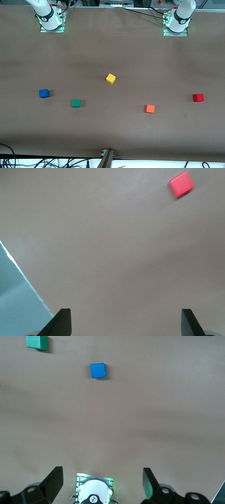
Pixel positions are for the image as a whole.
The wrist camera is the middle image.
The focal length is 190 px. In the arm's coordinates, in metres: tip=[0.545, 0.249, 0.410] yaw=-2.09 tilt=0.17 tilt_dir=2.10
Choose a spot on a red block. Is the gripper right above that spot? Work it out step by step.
Red block: pixel (182, 184)
Going straight down, the gripper lands at: (146, 231)
Gap right in the picture ≈ 0.098 m
Gap up in the picture ≈ 0.132 m
Picture right, in the arm's axes = (cos(yaw), sin(yaw)) = (cos(-2.09), sin(-2.09)) = (-0.496, -0.868)
Picture up, in the arm's axes = (-sin(yaw), cos(yaw)) = (0.868, -0.496)
Move = gap right × picture right + gap up × picture up = 0.098 × (-0.496, -0.868) + 0.132 × (0.868, -0.496) = (0.066, -0.151) m
Target = tip + move = (0.545, 0.249) + (0.066, -0.151) = (0.611, 0.098) m
Length of the move = √(0.066² + (-0.151)²) = 0.165 m
Lined up (within 0.02 m)? 0.165 ≥ 0.02, so no
